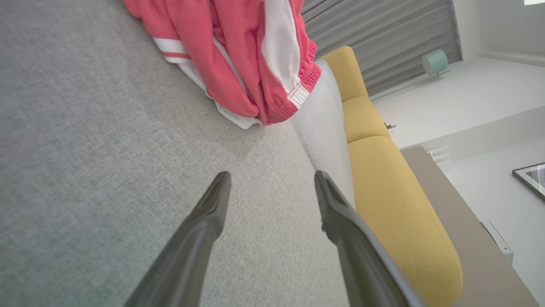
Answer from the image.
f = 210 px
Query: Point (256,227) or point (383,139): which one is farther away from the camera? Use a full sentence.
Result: Comparing point (256,227) with point (383,139), the object at greater depth is point (383,139).
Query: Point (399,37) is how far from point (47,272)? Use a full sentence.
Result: The real-world distance between point (47,272) and point (399,37) is approximately 13.1 feet.
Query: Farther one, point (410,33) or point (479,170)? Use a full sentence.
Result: Ranking point (410,33) and point (479,170) by depth, the farther comes out as point (410,33).
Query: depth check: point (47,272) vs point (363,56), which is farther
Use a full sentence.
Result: Looking at point (47,272) and point (363,56), the one further back is point (363,56).
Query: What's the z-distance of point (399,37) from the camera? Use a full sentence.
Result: In camera coordinates, point (399,37) has a depth of 9.8 feet.
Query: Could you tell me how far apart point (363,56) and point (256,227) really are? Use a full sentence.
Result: The 3D distance between point (363,56) and point (256,227) comes to 12.3 feet.
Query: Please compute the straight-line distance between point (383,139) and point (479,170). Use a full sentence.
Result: Measured in 3D, the distance from point (383,139) to point (479,170) is 2.7 feet.
